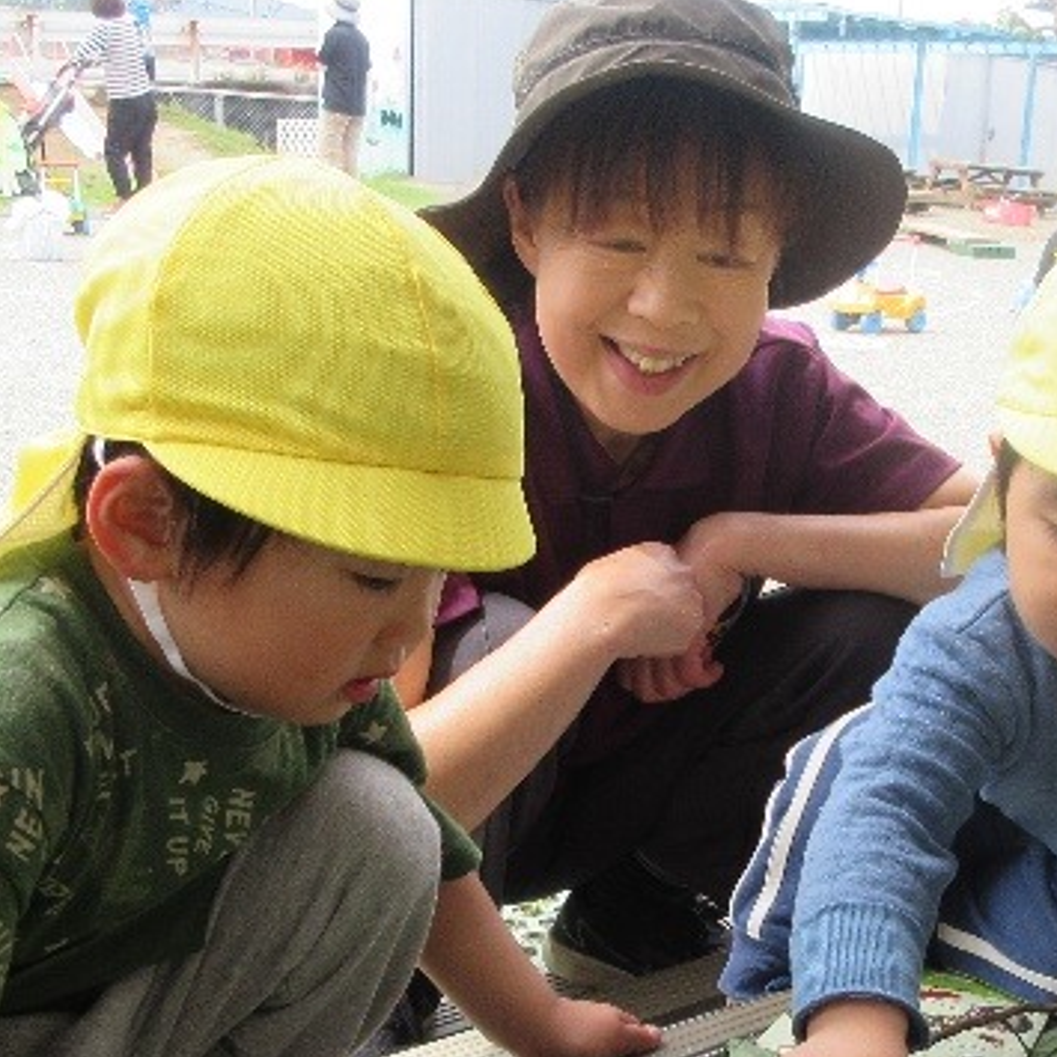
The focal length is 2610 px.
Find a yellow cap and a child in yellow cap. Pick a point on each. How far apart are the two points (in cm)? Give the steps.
Yellow cap: pixel (287, 373), depth ≈ 97.5 cm
Child in yellow cap: pixel (78, 861), depth ≈ 104.5 cm
Difference across the image ≈ 21.0 cm
Depth difference = 104.5 - 97.5 = 7.0 cm
Distance = sqrt(difference across the image^2 + depth difference^2) = sqrt(21.0^2 + 7.0^2) = 22.1 cm
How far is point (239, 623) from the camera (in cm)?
101.9
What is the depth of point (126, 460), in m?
0.999
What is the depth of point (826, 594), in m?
1.647
